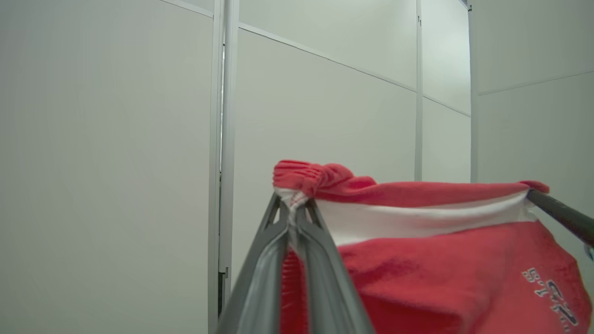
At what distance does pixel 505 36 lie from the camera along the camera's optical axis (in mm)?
825

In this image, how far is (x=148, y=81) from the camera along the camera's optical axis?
0.537 metres

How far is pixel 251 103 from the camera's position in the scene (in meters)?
0.682

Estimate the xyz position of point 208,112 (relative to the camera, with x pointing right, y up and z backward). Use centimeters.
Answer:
(-24.2, 17.9, -62.1)

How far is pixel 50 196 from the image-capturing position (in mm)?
453

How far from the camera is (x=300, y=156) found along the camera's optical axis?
2.576ft

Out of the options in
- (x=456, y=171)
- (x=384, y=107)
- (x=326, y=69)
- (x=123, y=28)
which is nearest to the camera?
(x=123, y=28)

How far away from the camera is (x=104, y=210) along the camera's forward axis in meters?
0.507

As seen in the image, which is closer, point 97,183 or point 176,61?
point 97,183

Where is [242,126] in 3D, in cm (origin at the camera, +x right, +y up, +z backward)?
(-16.0, 14.9, -67.1)

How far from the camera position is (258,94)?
0.693 metres

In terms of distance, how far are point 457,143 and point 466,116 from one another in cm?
16.9

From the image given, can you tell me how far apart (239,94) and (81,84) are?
354mm

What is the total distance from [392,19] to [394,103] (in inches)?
15.51

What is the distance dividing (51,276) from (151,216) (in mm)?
224

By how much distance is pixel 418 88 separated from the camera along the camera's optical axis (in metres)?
1.183

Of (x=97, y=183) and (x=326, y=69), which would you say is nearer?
(x=97, y=183)

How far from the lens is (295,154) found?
0.778 meters

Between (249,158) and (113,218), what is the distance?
1.205 feet

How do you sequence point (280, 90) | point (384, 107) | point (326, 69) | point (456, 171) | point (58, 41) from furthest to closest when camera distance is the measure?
point (456, 171) → point (384, 107) → point (326, 69) → point (280, 90) → point (58, 41)

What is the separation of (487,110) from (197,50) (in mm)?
1048

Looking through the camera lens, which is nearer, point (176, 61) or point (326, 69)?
point (176, 61)

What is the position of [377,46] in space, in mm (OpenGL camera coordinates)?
(355, 577, -989)
